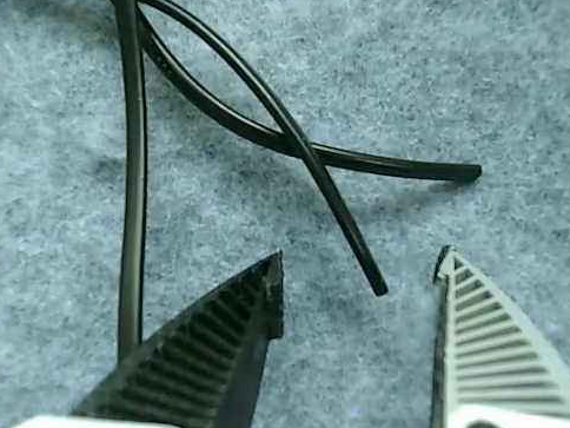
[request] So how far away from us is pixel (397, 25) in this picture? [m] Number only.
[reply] 0.126
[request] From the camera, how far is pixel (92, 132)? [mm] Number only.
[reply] 134
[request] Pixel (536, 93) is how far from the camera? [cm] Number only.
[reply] 12.5
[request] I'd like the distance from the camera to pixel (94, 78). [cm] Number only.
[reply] 13.4
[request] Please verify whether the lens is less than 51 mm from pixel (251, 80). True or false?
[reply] False.
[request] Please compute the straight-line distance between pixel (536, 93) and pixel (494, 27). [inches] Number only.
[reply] 0.7
